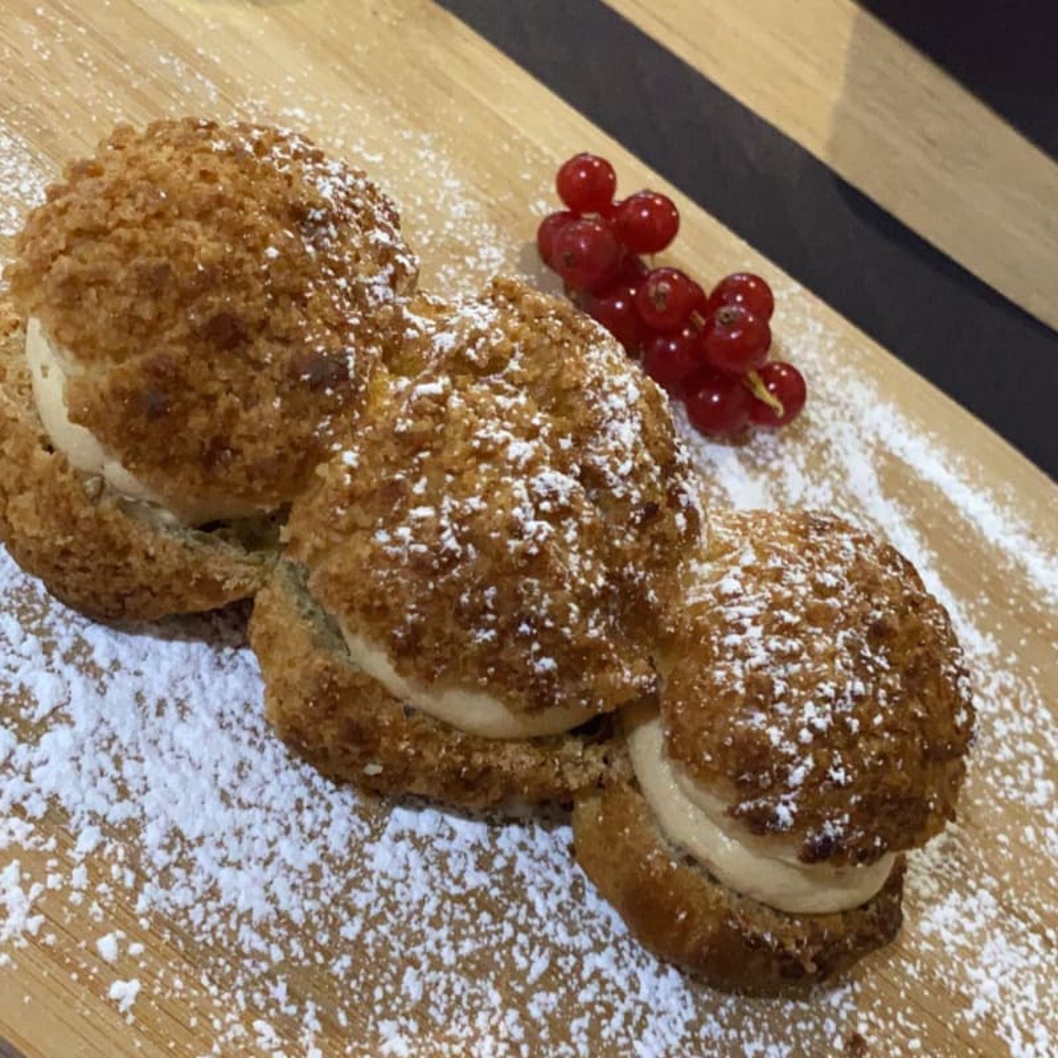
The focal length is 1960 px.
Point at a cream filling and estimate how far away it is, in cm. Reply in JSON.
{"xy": [733, 840], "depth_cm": 24.3}
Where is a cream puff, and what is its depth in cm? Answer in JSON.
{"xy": [482, 558], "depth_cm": 23.3}
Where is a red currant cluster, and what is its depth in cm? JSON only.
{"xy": [667, 303], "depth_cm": 29.3}
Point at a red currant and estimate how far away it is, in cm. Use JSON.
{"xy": [587, 254], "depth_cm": 29.4}
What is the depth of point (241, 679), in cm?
26.0
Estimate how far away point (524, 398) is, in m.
0.241
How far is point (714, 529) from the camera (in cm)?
25.7
